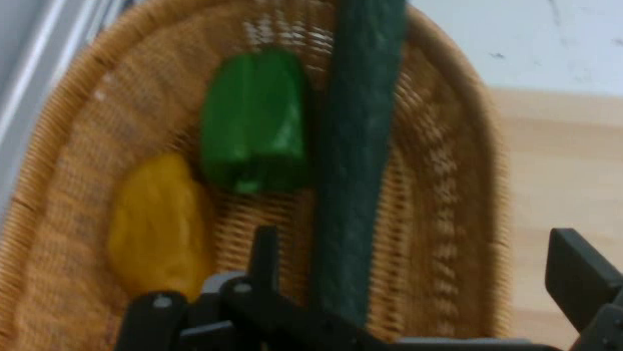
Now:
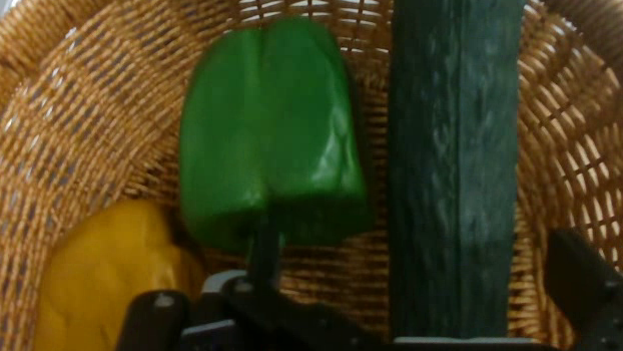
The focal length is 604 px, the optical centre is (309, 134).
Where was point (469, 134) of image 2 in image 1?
[360, 129]
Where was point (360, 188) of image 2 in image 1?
[302, 154]
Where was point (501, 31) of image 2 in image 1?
[383, 73]
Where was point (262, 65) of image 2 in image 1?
[253, 78]
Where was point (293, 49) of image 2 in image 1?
[273, 69]
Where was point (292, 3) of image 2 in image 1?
[281, 35]
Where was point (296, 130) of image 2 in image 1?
[269, 118]
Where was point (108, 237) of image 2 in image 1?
[155, 172]
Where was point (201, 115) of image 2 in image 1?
[215, 105]
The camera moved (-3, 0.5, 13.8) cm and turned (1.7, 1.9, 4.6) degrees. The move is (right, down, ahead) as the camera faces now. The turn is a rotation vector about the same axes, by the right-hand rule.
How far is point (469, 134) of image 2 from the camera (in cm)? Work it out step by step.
Match in image 1: (360, 129)
Lens distortion: small
Without the rotation = (360, 129) rotated by (-1.7, -1.9, -4.6) degrees = (340, 144)
Disparity in x = 340 − 469 = -129 px
Pixels from centre = 340 − 309 = 31 px
Depth = (focal length × move right − pixels from centre × move ahead) / disparity = (604 × (-3) − 31 × 13.8) / (-129) = (-1812 − 427.8) / (-129) = -2239.8 / (-129) = 17.4 cm
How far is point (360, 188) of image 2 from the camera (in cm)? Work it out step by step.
Match in image 1: (302, 154)
Lens distortion: small
Without the rotation = (302, 154) rotated by (-1.7, -1.9, -4.6) degrees = (284, 173)
Disparity in x = 284 − 360 = -76 px
Pixels from centre = 284 − 309 = -25 px
Depth = (focal length × move right − pixels from centre × move ahead) / disparity = (604 × (-3) − (-25) × 13.8) / (-76) = (-1812 − (-345)) / (-76) = -1467 / (-76) = 19.3 cm
